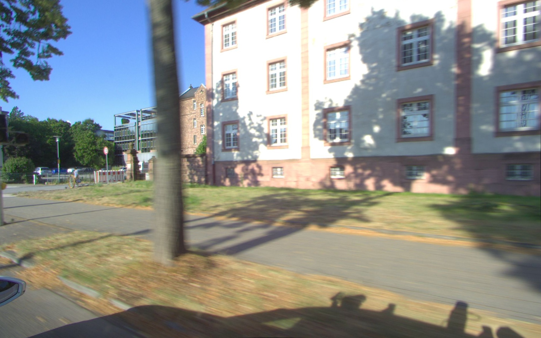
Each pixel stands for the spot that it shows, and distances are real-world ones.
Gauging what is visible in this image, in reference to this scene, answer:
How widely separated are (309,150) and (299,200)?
6543mm

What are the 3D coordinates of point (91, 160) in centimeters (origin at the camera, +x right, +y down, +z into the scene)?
(-4839, -354, 7489)

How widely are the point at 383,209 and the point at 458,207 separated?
191cm

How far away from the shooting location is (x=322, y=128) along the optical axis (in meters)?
15.5

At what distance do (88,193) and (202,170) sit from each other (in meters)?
7.28

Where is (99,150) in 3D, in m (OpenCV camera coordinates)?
(-47.23, -6.30, 76.08)

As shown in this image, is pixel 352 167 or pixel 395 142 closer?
pixel 395 142

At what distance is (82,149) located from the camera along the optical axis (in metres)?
73.7

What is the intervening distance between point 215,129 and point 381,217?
49.6 ft

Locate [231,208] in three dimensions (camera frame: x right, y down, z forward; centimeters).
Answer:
(-127, 105, 882)

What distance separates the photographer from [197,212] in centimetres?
830

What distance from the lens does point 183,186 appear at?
374 cm

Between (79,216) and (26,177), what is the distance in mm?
32433

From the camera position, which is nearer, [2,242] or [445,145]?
[2,242]

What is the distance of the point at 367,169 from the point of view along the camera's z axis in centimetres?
1415

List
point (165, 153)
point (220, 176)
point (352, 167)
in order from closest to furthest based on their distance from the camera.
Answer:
point (165, 153) → point (352, 167) → point (220, 176)

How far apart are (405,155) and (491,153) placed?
10.7 feet

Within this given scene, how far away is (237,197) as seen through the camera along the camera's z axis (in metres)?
10.6

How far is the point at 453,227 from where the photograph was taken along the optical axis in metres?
5.62

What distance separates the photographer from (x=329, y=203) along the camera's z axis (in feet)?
29.0

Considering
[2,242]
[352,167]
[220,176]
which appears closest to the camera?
[2,242]

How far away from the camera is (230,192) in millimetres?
12957
